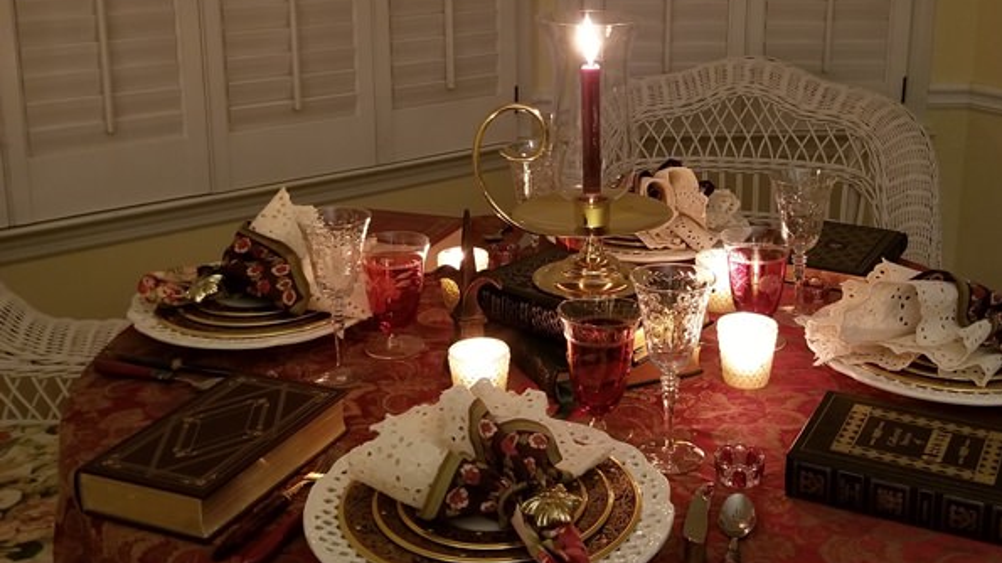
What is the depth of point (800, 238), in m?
1.784
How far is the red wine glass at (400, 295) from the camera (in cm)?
167.8
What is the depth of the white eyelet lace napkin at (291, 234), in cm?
178.0
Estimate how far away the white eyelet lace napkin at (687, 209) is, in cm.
195.8
